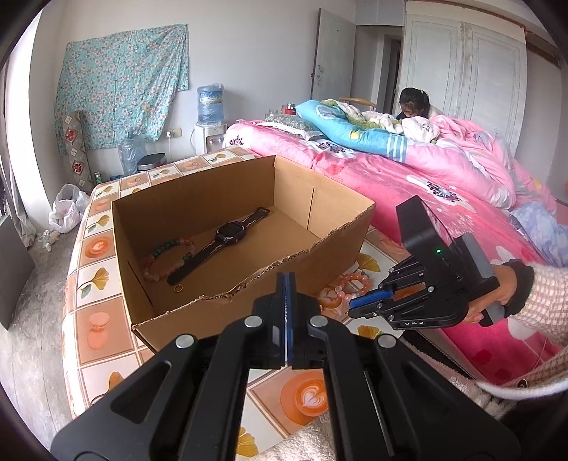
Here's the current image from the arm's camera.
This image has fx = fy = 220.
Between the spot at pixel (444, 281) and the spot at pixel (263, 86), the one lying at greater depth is the spot at pixel (263, 86).
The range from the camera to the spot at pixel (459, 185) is 62.2 cm.
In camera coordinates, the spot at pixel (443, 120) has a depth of 85.2 cm.
